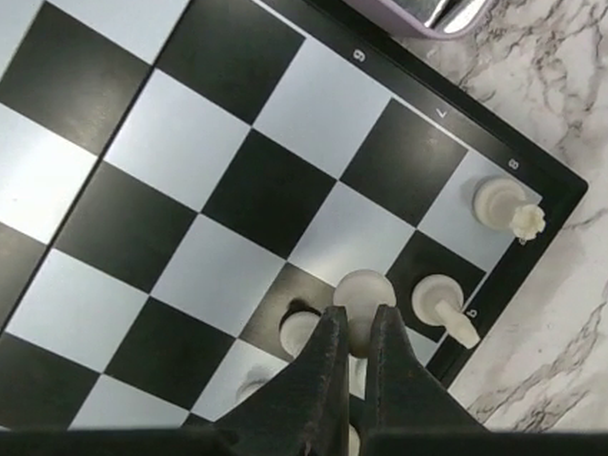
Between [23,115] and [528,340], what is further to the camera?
[528,340]

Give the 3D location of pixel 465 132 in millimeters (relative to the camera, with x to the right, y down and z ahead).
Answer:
(53, -31, 199)

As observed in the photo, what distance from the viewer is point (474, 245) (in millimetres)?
209

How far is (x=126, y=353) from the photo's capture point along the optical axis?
21.1 cm

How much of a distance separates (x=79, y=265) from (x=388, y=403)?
0.466ft

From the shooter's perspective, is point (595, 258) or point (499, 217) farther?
point (595, 258)

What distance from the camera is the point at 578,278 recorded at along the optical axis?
23.4cm

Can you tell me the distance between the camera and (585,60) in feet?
0.69

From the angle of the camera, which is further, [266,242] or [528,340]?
[528,340]

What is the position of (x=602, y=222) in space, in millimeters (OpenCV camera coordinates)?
(117, -2, 228)

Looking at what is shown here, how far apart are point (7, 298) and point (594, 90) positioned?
0.21 metres

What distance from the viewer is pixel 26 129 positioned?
0.622ft

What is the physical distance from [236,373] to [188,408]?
2.0cm

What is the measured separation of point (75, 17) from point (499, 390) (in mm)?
200

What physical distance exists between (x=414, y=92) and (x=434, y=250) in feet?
0.18

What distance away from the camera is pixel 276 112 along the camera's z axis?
193 millimetres

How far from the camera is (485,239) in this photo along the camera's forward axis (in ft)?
0.69

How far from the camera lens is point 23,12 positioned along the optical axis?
0.595ft

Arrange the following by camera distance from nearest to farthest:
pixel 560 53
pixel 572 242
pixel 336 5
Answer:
pixel 336 5
pixel 560 53
pixel 572 242

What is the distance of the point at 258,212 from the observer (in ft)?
0.66

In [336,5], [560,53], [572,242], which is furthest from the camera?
[572,242]

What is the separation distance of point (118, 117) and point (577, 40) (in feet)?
0.51

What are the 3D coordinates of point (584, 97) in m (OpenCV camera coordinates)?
(0.102, -0.048, 0.214)
